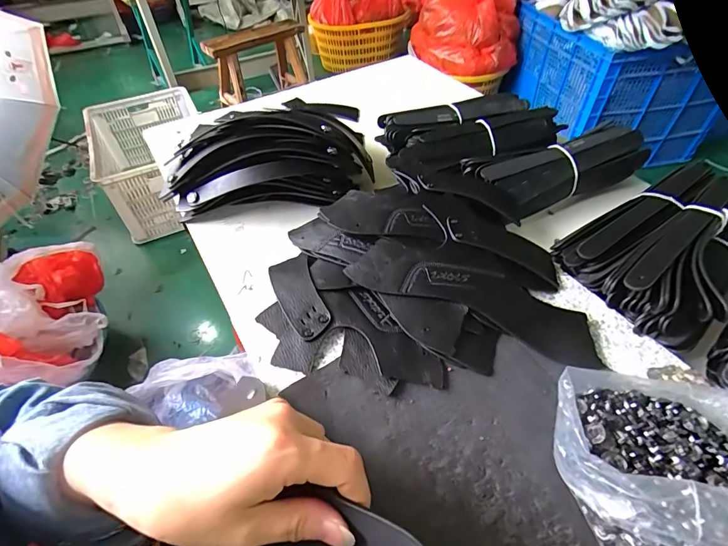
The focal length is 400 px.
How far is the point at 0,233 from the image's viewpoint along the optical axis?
1631 mm

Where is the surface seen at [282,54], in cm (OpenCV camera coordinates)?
(-44.5, -118.9, 217.4)

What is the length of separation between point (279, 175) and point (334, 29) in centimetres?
222.7

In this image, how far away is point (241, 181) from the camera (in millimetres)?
453

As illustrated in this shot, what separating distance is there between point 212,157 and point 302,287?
200 mm

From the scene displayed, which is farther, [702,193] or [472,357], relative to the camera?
[702,193]

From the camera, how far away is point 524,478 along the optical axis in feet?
0.88

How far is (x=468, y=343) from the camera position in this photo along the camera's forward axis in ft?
1.08

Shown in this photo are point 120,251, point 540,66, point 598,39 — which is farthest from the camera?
point 540,66

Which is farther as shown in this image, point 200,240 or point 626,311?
point 200,240

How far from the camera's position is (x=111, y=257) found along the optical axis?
1.60m

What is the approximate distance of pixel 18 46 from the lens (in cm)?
144.2

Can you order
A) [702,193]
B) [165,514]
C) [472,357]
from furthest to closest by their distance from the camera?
[702,193] > [472,357] > [165,514]

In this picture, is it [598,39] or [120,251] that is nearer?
[598,39]

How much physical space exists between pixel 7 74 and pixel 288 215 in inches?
66.46

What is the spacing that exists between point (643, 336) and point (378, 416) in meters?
0.24

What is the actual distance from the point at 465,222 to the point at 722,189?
0.26 metres

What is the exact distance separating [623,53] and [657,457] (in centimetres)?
161.1

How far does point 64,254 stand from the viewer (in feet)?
3.75

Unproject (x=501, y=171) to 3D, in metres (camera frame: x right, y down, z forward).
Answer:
(0.152, -0.112, 0.440)

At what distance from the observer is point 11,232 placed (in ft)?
5.61

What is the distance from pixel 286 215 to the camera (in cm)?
50.3

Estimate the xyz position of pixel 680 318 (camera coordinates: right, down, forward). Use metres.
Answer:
(0.269, 0.039, 0.338)
